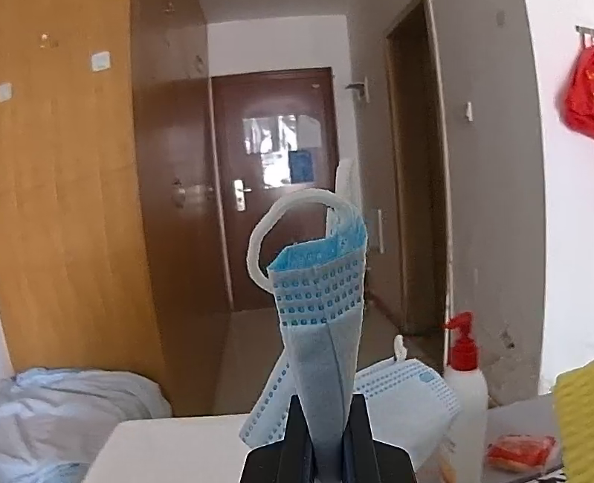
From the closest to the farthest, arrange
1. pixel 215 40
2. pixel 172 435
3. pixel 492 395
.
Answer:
pixel 172 435
pixel 492 395
pixel 215 40

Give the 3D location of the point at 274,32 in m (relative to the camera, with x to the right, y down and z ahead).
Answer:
(-0.212, -1.826, 3.699)

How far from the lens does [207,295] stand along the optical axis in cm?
256.3

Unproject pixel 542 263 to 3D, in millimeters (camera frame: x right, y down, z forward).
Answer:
(809, 57, 1360)

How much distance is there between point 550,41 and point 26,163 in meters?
1.74

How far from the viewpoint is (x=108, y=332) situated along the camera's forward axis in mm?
1363

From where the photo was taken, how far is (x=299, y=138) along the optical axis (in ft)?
12.51

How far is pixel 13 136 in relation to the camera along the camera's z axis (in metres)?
1.25

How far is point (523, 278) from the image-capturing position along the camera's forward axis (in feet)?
4.90

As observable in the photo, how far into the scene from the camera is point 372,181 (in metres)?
3.50

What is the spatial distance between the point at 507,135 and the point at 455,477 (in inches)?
55.79

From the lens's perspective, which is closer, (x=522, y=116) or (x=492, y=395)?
(x=522, y=116)

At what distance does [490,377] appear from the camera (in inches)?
70.28

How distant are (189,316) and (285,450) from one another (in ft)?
6.20

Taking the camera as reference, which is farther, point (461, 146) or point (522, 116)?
point (461, 146)

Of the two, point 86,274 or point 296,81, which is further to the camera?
point 296,81

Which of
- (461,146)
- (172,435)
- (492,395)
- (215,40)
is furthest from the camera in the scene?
(215,40)

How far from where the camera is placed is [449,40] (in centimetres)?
186.2

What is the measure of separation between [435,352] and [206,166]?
194.4 centimetres

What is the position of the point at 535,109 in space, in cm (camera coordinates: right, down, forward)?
(76.3, -45.0, 130.3)

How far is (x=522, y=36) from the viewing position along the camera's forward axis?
1.30m

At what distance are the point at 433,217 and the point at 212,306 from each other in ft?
4.77

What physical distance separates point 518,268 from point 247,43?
307.6cm
